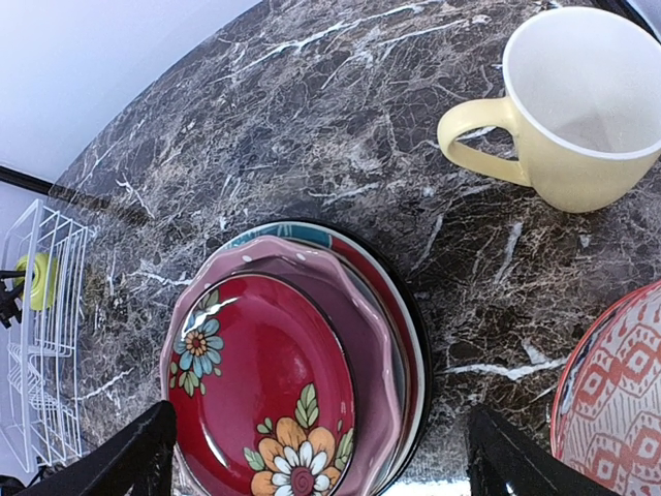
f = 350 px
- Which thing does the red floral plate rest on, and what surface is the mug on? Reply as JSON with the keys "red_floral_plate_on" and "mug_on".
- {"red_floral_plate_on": "pink plate with a wavy rim", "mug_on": "dark marbled surface"}
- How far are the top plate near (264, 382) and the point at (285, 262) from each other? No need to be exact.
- 8cm
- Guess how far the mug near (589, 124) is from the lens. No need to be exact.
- 17cm
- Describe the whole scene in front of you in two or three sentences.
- A stack of plates sits on a dark marble-patterned surface, topped by a red plate painted with flowers. A pale yellow mug stands at the upper right, and a red-and-white patterned dish is partly visible at the right edge. A white wire rack is at the left, and dark gripper fingers show at the bottom.
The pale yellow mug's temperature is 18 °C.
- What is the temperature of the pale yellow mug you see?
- It is 18 °C.
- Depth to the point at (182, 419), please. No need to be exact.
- 23cm
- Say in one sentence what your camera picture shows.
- It shows some tableware, including stacked plates and a mug, on a dark marbled surface beneath a gripper.
